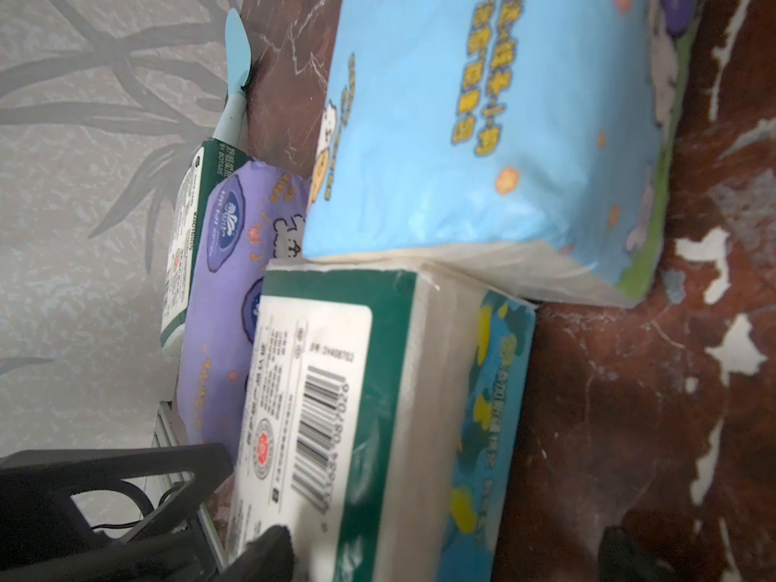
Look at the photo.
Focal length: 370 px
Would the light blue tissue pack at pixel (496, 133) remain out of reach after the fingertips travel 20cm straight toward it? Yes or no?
No

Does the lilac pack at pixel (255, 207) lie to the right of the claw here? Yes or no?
No

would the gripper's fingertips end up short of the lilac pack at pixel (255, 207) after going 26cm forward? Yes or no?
No

